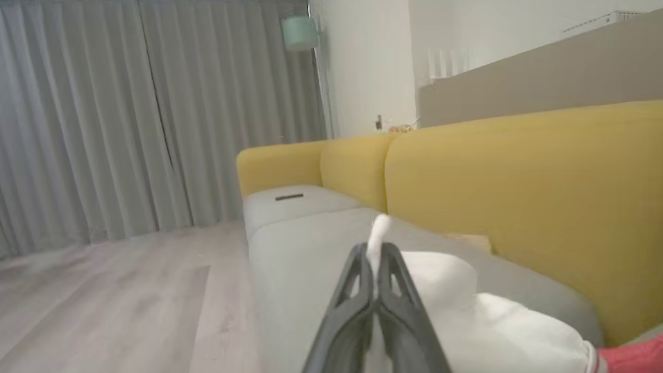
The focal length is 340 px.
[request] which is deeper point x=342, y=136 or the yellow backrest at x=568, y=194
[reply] point x=342, y=136
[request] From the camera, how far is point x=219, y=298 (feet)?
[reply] 5.3
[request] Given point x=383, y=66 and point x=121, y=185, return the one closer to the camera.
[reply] point x=383, y=66
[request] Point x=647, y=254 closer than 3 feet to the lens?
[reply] Yes
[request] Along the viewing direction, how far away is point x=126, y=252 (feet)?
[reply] 9.0
